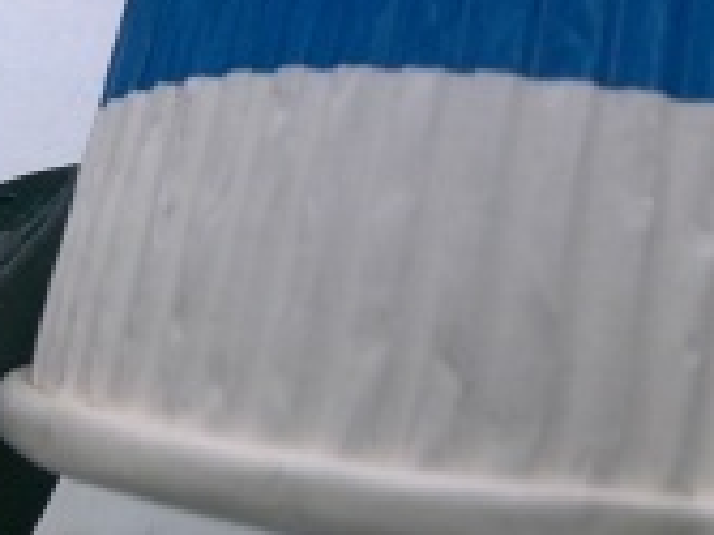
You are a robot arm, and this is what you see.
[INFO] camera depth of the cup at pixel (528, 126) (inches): 2
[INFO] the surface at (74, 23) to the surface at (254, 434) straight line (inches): 15
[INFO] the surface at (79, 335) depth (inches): 3
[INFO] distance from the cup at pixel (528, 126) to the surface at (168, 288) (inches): 1
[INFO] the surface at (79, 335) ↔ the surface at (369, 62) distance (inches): 1
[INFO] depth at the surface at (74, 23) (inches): 16
